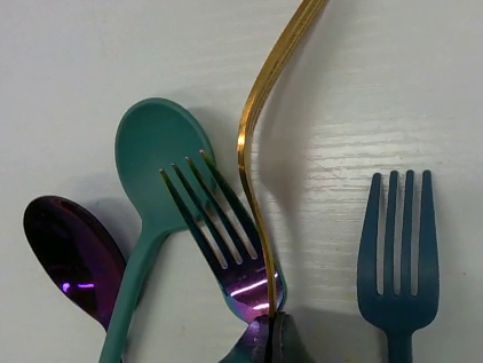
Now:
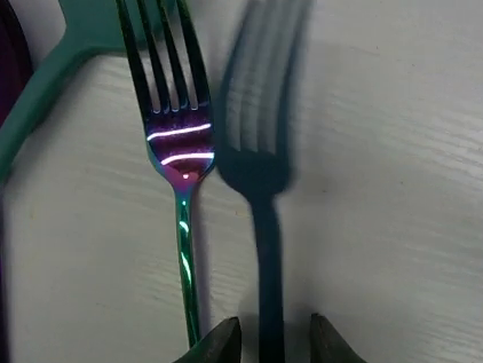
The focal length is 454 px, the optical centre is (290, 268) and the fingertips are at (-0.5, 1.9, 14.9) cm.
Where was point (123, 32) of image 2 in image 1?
[182, 215]
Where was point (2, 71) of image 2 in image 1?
[106, 273]
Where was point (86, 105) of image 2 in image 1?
[172, 275]
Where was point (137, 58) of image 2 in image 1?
[198, 231]
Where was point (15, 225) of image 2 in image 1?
out of view
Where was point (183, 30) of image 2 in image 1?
[228, 199]
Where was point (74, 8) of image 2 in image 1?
[145, 206]
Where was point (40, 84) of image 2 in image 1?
[133, 269]
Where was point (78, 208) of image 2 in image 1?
[184, 361]
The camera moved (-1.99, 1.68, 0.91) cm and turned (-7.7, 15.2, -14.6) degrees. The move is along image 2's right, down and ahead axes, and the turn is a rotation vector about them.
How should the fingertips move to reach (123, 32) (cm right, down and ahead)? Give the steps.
Match in image 1: (182, 215)
Lens distortion: small
With the camera's turn undone = (182, 215) rotated by (7.7, -15.2, 14.6) degrees = (67, 97)
Parallax in y = 97 − 32 = 65 px
Pixels from centre = 97 − 268 = -171 px
Depth = (focal length × move down − pixels from centre × move ahead) ÷ parallax = (454 × 1.68 − (-171) × 0.91) ÷ 65 = (762.72 − (-155.61)) ÷ 65 = 918.33 ÷ 65 = 14.1 cm
Right of the camera = (x − centre x) × depth ÷ focal length = (123 − 290) × 14.1 ÷ 454 = -5.2 cm
Down from the camera = (y − centre y) × depth ÷ focal length = (32 − 268) × 14.1 ÷ 454 = -7.3 cm
From the fingertips = (right, down, depth) − fingertips = (-5.2, -7.3, 14.1) − (-0.5, 1.9, 14.9) = (-4.7, -9.2, -0.8) cm
Between the fingers? no
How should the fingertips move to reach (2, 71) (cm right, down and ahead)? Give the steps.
Match in image 1: (106, 273)
Lens distortion: small
With the camera's turn undone = (106, 273) rotated by (7.7, -15.2, 14.6) degrees = (-44, 135)
Parallax in y = 135 − 71 = 64 px
Pixels from centre = 135 − 268 = -133 px
Depth = (focal length × move down − pixels from centre × move ahead) ÷ parallax = (454 × 1.68 − (-133) × 0.91) ÷ 64 = (762.72 − (-121.03)) ÷ 64 = 883.75 ÷ 64 = 13.8 cm
Right of the camera ≈ -8.9 cm
Down from the camera ≈ -6.1 cm
From the fingertips = (right, down, depth) − fingertips = (-8.9, -6.1, 13.8) − (-0.5, 1.9, 14.9) = (-8.4, -8.0, -1.1) cm
Between the fingers? no
